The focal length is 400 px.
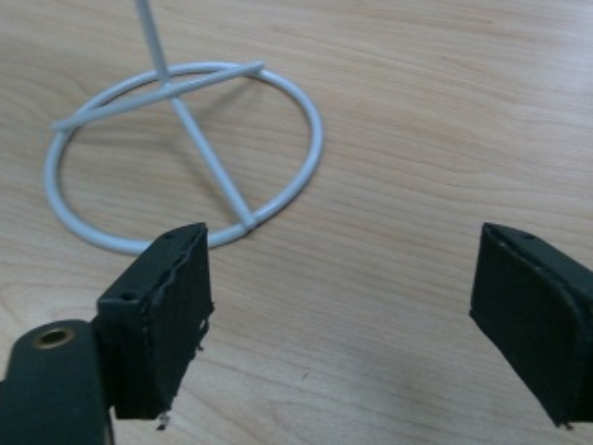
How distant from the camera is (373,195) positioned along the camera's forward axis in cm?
17.9

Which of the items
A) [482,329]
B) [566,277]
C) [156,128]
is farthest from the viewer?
[156,128]

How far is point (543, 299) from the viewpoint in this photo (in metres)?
0.071

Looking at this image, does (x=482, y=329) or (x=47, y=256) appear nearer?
(x=482, y=329)

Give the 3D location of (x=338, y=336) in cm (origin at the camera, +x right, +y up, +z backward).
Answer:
(1.5, -4.0, -14.1)

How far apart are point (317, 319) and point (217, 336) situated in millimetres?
36

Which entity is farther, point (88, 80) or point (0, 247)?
point (88, 80)

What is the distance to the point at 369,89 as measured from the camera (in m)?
0.227

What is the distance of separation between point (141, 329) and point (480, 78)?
0.234 m

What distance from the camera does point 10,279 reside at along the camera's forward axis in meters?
0.161

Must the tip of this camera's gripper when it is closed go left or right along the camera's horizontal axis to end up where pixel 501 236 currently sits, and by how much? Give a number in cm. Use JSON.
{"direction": "right", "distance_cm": 3.3}

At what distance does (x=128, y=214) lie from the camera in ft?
0.588

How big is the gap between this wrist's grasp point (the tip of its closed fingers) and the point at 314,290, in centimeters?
4.5

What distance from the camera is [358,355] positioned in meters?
0.136

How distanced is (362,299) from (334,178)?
0.202ft

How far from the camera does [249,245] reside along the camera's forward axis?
0.544ft

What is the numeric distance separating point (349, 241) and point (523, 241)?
86mm

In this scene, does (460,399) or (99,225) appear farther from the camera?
(99,225)

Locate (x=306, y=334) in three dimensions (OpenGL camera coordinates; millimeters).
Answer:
(4, -40, -142)

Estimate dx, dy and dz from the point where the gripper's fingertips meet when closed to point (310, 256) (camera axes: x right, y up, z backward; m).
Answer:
(-0.006, -0.007, -0.049)

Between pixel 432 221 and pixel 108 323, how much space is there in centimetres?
13.7

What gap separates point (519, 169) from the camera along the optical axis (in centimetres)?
18.5

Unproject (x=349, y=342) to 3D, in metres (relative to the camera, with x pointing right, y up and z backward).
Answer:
(0.018, -0.041, -0.139)

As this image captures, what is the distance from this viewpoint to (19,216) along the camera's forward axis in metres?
0.181

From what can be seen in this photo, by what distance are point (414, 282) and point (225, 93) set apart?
0.495 ft

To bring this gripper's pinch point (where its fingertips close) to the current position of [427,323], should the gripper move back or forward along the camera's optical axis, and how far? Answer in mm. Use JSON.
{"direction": "forward", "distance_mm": 29}

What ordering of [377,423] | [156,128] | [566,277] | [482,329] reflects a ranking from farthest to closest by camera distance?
[156,128] > [377,423] > [482,329] > [566,277]
